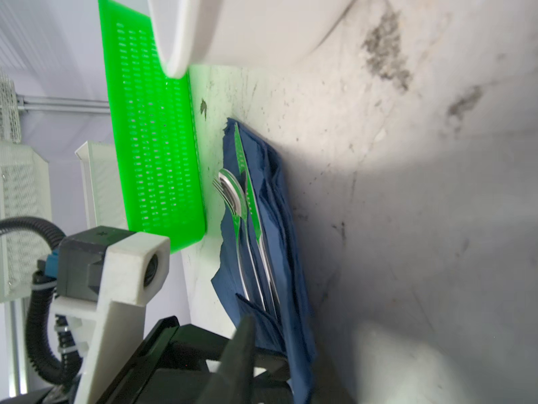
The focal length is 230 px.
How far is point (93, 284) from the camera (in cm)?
11.5
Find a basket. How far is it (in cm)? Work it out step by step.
Pixel: (150, 100)
Endpoints: (113, 128), (193, 119)
Apparent span = √((193 - 113)² + (128 - 119)²) = 81 px
Actual span ≈ 10.2 cm
Distance = focal length · actual span / apparent span = 230 · 10.2 / 81 = 29.0 cm
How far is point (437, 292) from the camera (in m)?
0.075
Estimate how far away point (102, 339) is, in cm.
11.5
